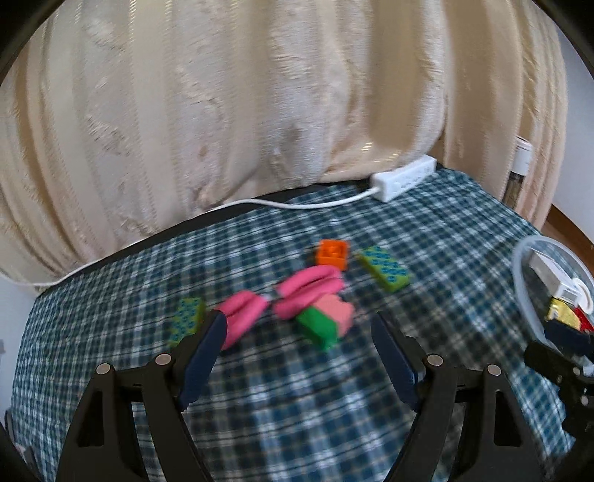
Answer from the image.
(1) I'd like to know the distance between the plaid cloth at (283, 409) and the orange brick at (333, 251). I need it in mm. Answer in a sentence.
Solution: The plaid cloth at (283, 409) and the orange brick at (333, 251) are 179 millimetres apart.
(2) Range to the plaid cloth? I need it in mm. Answer in a sentence.
Solution: Looking through the camera, the plaid cloth is about 158 millimetres away.
(3) Is the orange brick at (333, 251) small enough across to fit a 60 millimetres opening? True or false?
Solution: true
(4) The green square brick at (392, 277) or the orange brick at (333, 251), farther from camera? Answer in a sentence.
Solution: Ranking the green square brick at (392, 277) and the orange brick at (333, 251) by depth, the farther comes out as the orange brick.
